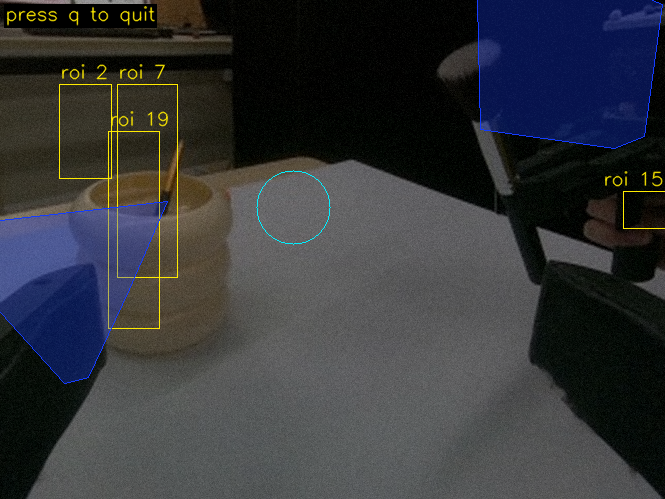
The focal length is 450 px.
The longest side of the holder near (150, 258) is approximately 12.8 cm.
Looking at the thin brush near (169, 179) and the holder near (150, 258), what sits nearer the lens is the holder.
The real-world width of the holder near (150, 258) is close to 8.4 cm.
